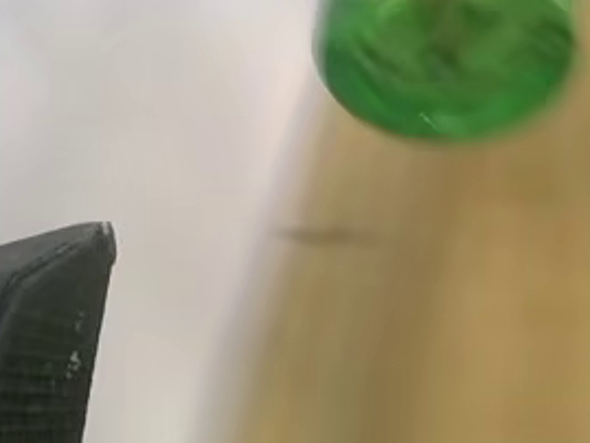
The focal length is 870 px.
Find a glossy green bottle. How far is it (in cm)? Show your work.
Position in the image: (446, 38)
Opposite edges: (323, 3), (571, 3)
Span in pixels = 571 − 323 = 248 px
Actual span ≈ 4.2 cm
Distance from the camera = focal length × actual span / span in pixels = 870 × 4.2 / 248 = 14.7 cm
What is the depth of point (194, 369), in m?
0.35
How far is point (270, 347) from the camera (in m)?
0.41
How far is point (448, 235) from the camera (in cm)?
42.2
